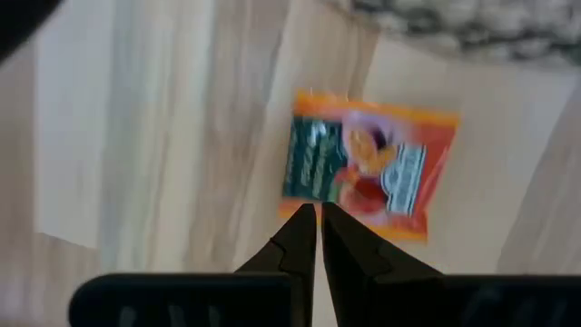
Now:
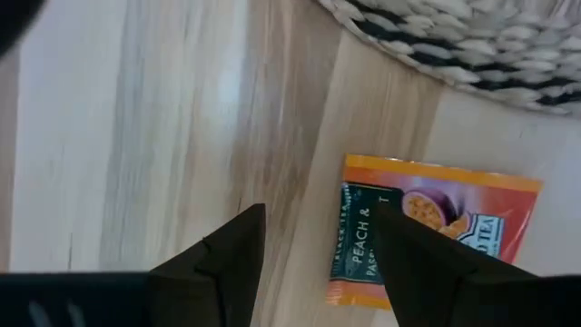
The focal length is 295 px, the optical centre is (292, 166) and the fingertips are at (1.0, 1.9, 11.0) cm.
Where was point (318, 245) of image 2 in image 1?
[274, 171]
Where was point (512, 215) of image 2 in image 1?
[434, 145]
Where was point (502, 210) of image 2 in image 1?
[425, 140]
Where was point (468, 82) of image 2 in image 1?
[401, 28]
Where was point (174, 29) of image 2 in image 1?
out of view
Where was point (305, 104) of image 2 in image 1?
[263, 47]
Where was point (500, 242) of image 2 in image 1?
[423, 169]
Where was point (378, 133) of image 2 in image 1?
[324, 74]
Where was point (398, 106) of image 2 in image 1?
[341, 51]
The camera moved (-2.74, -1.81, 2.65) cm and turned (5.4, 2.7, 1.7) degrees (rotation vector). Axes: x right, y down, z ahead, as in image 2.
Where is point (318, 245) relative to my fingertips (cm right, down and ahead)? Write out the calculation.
Match in image 1: (274, 171)
Lens distortion: small
Corrected for the turn = (274, 171) rotated by (-5.4, -2.7, -1.7) degrees = (260, 200)
Parallax in x = 260 - 318 = -58 px
Pixels from centre = 260 - 292 = -32 px
Depth = (focal length × move right - pixels from centre × move ahead) / parallax = (295 × (-2.74) - (-32) × 2.65) / (-58) = (-808.3 - (-84.8)) / (-58) = -723.5 / (-58) = 12.5 cm
Right of the camera = (x - centre x) × depth / focal length = (318 - 292) × 12.5 / 295 = 1.1 cm
Down from the camera = (y - centre y) × depth / focal length = (245 - 166) × 12.5 / 295 = 3.3 cm
From the fingertips = (right, down, depth) - fingertips = (1.1, 3.3, 12.5) - (1.0, 1.9, 11.0) = (0.1, 1.4, 1.5) cm
Is that point where the fingertips would close? no
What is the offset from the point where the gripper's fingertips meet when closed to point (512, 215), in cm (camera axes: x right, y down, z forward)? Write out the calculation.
Match in image 1: (434, 145)
Lens distortion: small
Corrected for the turn = (434, 145) rotated by (-5.4, -2.7, -1.7) degrees = (417, 169)
Parallax in x = 417 - 512 = -95 px
Pixels from centre = 417 - 292 = 125 px
Depth = (focal length × move right - pixels from centre × move ahead) / parallax = (295 × (-2.74) - 125 × 2.65) / (-95) = (-808.3 - 331.25) / (-95) = -1139.55 / (-95) = 12.0 cm
Right of the camera ≈ 9.1 cm
Down from the camera ≈ 2.0 cm
From the fingertips = (right, down, depth) - fingertips = (9.1, 2.0, 12.0) - (1.0, 1.9, 11.0) = (8.1, 0.1, 1.0) cm
Is that point where the fingertips would close? no
